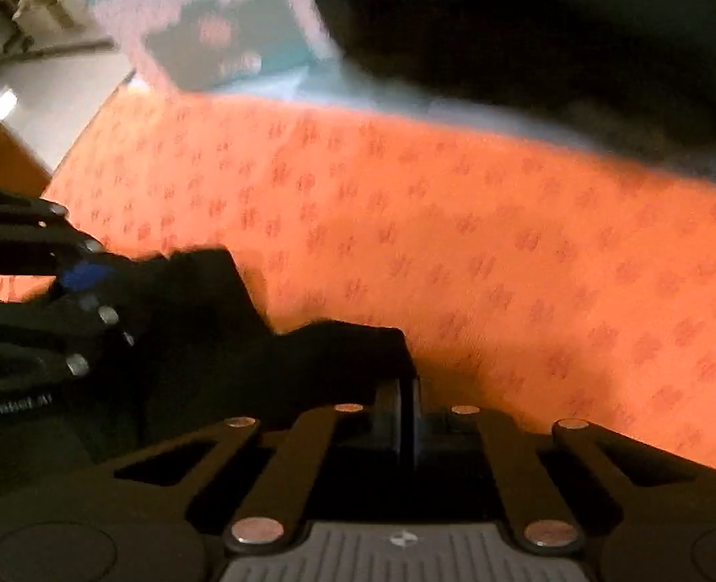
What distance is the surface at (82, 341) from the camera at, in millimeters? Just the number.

149

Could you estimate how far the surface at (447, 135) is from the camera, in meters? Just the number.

0.234

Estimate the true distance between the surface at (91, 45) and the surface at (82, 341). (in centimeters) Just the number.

329.3

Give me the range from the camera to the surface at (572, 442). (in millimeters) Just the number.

79

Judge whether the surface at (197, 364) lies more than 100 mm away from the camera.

yes

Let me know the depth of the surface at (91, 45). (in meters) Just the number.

2.567

